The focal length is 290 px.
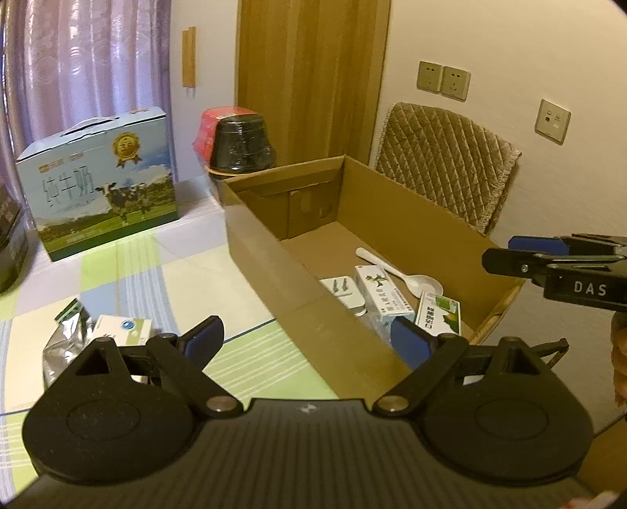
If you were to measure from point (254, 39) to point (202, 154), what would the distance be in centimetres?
32.1

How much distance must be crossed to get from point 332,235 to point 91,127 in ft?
1.53

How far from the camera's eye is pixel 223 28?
1.848 feet

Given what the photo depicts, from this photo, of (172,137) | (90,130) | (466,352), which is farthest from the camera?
(172,137)

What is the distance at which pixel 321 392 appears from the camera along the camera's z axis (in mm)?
285

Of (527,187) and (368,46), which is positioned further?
(368,46)

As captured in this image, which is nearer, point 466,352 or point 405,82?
point 466,352

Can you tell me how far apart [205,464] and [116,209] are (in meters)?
0.51

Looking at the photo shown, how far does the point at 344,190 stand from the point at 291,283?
0.27 metres

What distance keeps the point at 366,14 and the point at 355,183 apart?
632mm

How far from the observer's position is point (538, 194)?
1.886 ft

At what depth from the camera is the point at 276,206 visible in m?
0.44

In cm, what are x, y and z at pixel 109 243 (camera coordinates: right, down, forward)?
(-36.0, -1.1, 44.3)

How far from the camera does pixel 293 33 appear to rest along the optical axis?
0.59m

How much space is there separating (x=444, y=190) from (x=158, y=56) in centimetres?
129.9

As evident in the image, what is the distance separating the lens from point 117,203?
16.62 inches

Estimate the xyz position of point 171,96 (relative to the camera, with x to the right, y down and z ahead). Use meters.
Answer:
(-0.648, -0.718, 1.133)

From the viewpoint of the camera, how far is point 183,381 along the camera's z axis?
0.219ft

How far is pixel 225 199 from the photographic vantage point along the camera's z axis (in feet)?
1.21

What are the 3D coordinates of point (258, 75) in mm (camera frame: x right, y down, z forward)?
(-121, -419, 611)

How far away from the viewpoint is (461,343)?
0.290 ft

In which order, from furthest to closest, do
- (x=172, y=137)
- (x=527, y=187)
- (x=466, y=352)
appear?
1. (x=172, y=137)
2. (x=527, y=187)
3. (x=466, y=352)

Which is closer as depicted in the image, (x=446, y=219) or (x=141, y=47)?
(x=446, y=219)
